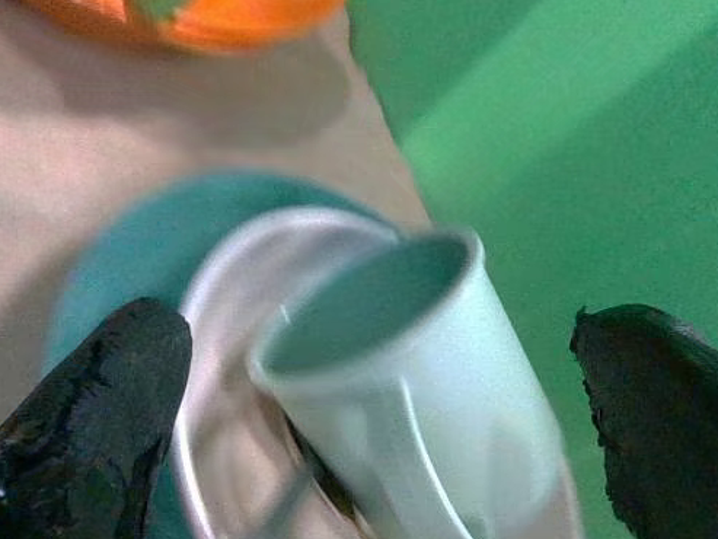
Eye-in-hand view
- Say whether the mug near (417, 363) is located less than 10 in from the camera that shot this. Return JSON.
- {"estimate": true}
